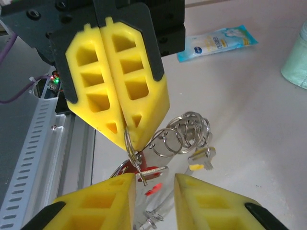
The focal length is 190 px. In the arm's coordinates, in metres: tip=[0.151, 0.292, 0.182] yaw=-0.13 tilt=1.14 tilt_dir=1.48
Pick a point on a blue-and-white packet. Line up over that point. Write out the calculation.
Blue-and-white packet: pixel (218, 40)
Spot straight below the gripper: (167, 229)
Gap right in the picture ≈ 0.132 m
Gap up in the picture ≈ 0.365 m
Picture right, in the arm's axes = (cos(yaw), sin(yaw)) = (cos(-0.13), sin(-0.13)) = (0.992, -0.130)
Picture up, in the arm's axes = (-sin(yaw), cos(yaw)) = (0.130, 0.992)
Move = gap right · picture right + gap up · picture up = 0.132 · (0.992, -0.130) + 0.365 · (0.130, 0.992) = (0.178, 0.345) m
New position = tip + move = (0.151, 0.292) + (0.178, 0.345) = (0.329, 0.637) m
Length of the move = √(0.178² + 0.345²) = 0.388 m
Lined up before the move (within 0.02 m)? 0.388 ≥ 0.02, so no
